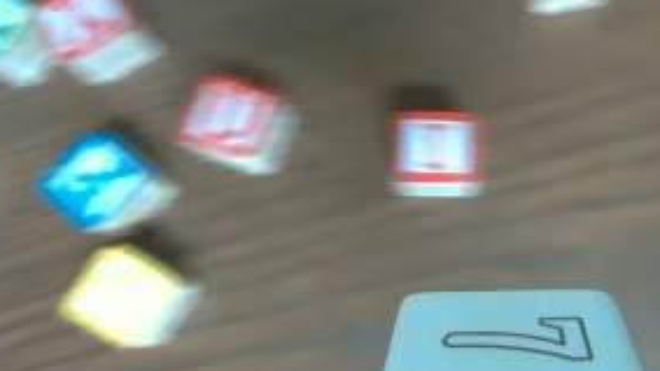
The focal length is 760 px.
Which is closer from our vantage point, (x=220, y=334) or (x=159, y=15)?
(x=220, y=334)

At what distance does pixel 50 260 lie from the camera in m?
0.359

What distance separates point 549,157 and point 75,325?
21.7cm

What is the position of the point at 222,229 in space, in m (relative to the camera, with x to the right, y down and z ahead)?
(-0.044, 0.019, 0.350)

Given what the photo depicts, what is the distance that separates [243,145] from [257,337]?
82 mm

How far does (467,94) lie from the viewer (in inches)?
13.60

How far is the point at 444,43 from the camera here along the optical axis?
1.154 feet

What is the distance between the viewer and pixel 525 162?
13.19 inches

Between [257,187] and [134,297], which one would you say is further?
[257,187]

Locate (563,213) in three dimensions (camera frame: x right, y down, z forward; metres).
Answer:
(0.104, 0.013, 0.328)

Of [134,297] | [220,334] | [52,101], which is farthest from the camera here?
[52,101]

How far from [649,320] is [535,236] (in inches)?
2.47

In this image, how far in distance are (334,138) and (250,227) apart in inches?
2.11

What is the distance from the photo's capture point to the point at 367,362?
0.329 meters

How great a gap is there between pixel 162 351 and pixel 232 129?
0.099 m

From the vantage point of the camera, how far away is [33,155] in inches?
14.55

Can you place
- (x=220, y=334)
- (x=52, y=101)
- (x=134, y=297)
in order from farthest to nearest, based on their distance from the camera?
(x=52, y=101), (x=220, y=334), (x=134, y=297)

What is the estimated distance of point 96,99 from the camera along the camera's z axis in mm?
371

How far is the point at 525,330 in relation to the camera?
91 mm

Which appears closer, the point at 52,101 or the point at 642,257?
the point at 642,257

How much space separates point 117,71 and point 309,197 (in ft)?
0.336

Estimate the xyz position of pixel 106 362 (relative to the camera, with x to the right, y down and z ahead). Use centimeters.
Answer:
(-9.1, 7.5, 34.6)

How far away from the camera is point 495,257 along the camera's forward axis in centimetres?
32.9
